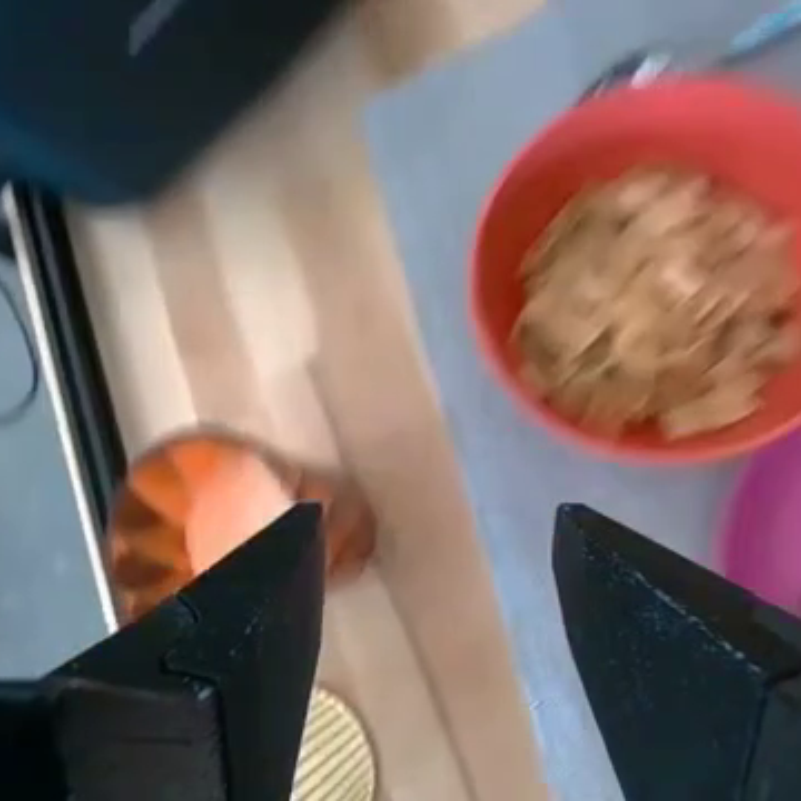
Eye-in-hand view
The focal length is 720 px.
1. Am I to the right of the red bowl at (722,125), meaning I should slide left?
nope
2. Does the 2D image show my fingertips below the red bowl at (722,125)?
yep
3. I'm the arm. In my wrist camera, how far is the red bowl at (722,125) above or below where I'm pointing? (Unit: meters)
up: 0.064 m
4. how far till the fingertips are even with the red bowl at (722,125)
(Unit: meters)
0.215 m
